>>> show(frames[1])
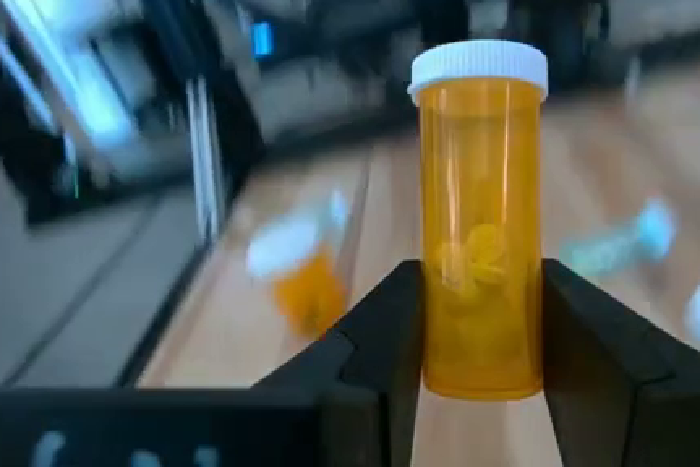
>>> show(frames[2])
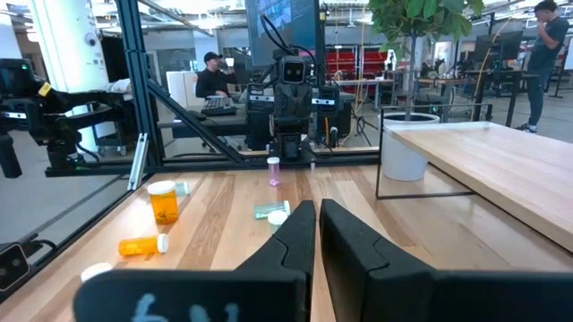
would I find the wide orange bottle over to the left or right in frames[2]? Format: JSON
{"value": "left"}
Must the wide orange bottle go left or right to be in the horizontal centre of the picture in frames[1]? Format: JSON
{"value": "left"}
